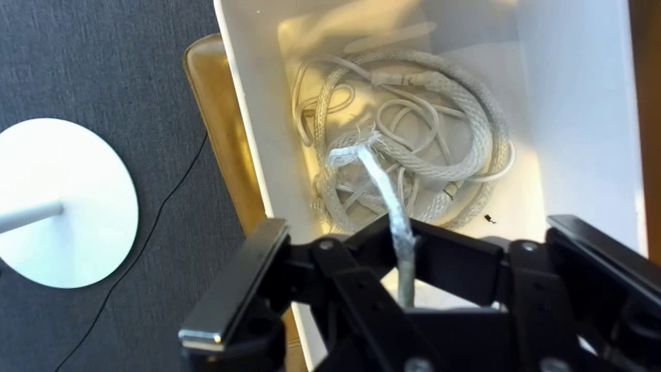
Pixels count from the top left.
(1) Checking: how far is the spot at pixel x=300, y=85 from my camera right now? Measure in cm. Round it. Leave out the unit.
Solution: 45
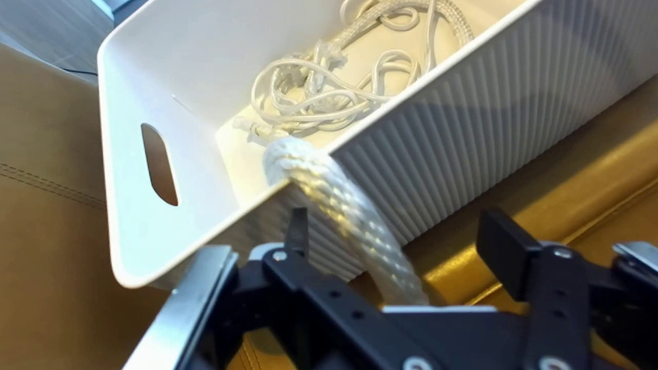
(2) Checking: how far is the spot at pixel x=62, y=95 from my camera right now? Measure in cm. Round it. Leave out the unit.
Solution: 37
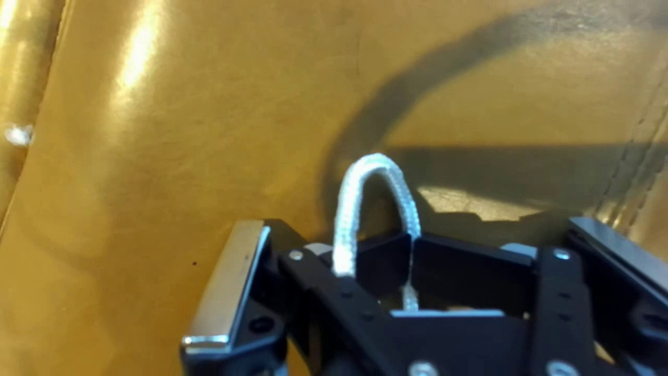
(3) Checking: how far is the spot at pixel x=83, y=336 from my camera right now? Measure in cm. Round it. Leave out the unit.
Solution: 16
